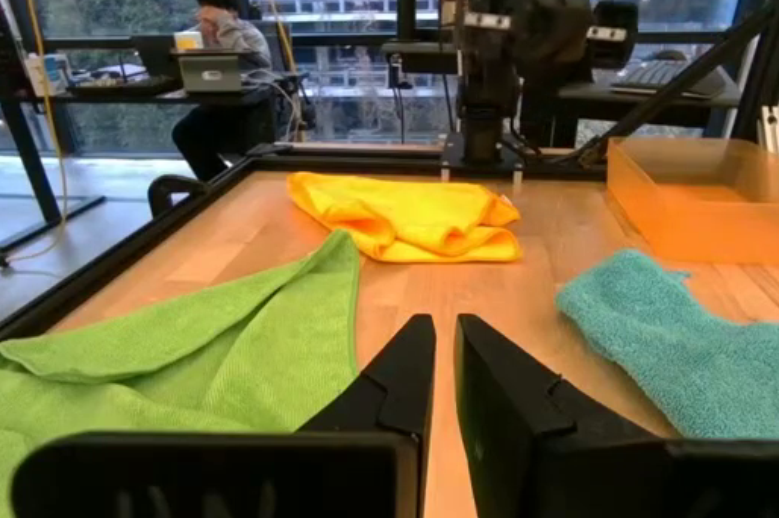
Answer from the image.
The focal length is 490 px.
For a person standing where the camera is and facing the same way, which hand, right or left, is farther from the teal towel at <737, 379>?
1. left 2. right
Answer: 1
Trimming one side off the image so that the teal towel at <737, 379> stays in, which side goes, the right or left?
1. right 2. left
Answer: 2
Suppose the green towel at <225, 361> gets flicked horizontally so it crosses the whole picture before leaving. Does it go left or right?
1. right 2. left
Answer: 1
